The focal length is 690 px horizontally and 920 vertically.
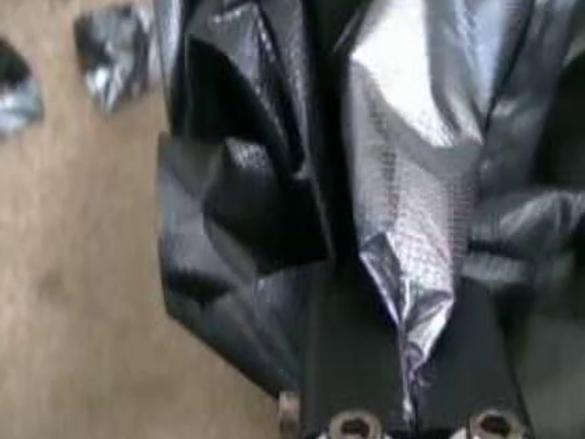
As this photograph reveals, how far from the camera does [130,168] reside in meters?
0.443

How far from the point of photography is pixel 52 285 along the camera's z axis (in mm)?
411

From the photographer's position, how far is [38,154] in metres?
0.441

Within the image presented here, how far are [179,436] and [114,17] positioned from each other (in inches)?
8.88

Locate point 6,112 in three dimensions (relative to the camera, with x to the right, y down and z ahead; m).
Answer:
(-0.185, -0.051, 0.448)

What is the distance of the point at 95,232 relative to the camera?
0.425 meters

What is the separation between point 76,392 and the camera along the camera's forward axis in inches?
15.26

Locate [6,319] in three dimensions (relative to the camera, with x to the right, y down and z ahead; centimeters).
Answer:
(-16.7, 4.4, 40.2)

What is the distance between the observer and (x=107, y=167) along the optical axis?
44.2 centimetres

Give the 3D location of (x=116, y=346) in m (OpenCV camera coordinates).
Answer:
(-0.102, 0.055, 0.398)

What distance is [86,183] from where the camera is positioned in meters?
0.437

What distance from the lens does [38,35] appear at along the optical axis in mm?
471

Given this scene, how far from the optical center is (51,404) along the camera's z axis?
0.385 m
